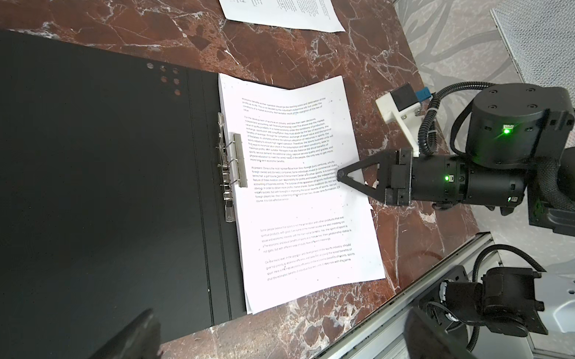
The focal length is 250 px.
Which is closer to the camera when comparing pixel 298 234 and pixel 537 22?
pixel 298 234

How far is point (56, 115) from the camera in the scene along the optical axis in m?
0.244

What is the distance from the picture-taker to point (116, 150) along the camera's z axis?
0.866 feet

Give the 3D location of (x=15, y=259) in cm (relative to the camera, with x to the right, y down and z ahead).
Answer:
(-22.9, 6.3, 20.3)

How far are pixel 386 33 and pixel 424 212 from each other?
465 millimetres

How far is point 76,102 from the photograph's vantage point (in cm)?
25.6

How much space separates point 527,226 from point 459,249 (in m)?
0.194

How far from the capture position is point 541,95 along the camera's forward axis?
234mm

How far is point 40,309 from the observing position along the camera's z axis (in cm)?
20.3

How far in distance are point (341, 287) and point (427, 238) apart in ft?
0.876

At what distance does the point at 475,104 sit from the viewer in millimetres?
250

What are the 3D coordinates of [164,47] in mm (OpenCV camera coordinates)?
(-164, -164, 328)

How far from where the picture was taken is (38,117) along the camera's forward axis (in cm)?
23.6

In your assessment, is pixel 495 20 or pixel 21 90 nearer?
pixel 21 90

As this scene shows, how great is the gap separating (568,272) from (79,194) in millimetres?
938

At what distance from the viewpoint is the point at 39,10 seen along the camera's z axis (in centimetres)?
26.2

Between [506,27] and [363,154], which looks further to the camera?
[506,27]

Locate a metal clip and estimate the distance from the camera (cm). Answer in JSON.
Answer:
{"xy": [238, 161], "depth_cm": 31.6}
